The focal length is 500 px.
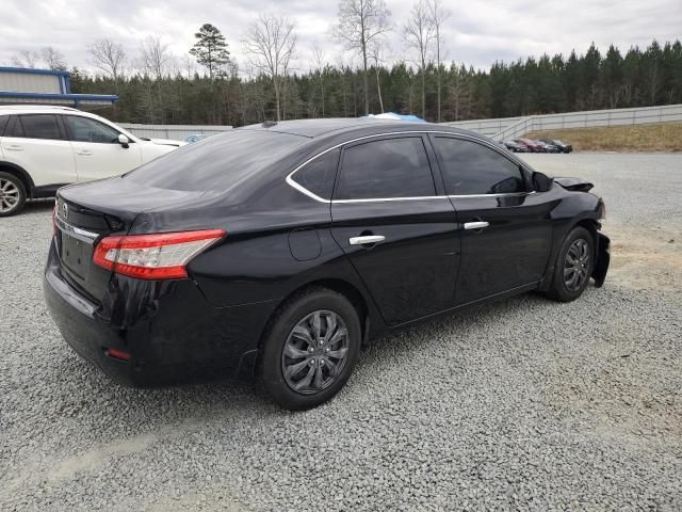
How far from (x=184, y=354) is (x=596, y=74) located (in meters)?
88.7

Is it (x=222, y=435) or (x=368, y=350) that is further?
(x=368, y=350)

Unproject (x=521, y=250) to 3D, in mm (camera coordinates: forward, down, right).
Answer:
(4020, -47, 1462)

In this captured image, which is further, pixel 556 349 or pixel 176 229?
pixel 556 349

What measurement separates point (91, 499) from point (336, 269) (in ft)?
5.26

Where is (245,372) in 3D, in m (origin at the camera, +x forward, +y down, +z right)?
(2.67, 0.63, -0.51)

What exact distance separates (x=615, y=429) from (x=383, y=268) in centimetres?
157

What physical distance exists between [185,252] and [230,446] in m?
1.05

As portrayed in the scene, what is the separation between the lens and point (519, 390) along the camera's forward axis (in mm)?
3139

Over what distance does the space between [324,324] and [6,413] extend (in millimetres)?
1906

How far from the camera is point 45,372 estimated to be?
3332 mm

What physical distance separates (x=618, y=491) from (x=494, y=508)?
2.00 feet

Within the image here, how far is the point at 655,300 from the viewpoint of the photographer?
4.80m

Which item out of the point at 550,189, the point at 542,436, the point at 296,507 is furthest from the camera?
the point at 550,189

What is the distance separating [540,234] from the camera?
4164 millimetres

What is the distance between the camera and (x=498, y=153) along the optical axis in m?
4.00

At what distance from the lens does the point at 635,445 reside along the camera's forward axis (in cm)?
261

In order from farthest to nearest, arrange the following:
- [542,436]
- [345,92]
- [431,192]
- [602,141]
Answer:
[345,92] → [602,141] → [431,192] → [542,436]

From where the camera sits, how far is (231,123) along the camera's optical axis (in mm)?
70562

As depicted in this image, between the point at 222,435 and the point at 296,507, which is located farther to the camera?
the point at 222,435

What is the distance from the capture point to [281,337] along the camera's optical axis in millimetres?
2678

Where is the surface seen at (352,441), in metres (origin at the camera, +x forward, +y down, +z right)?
(2.64, 0.98, 0.06)

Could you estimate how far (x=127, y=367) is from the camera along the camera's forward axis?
7.86 feet
